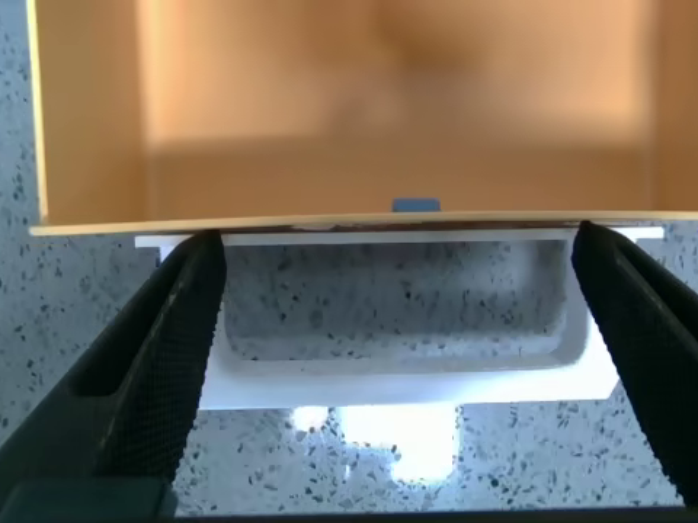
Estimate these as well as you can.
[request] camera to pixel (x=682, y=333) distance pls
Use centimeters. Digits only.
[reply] 7.8
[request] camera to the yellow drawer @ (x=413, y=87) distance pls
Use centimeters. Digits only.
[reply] 16.6
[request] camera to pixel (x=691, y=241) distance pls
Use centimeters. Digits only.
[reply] 18.4
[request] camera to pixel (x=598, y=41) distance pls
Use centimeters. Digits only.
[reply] 16.3
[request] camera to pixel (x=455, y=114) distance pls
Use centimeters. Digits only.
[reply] 16.6
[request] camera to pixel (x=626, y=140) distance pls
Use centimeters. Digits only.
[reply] 16.4
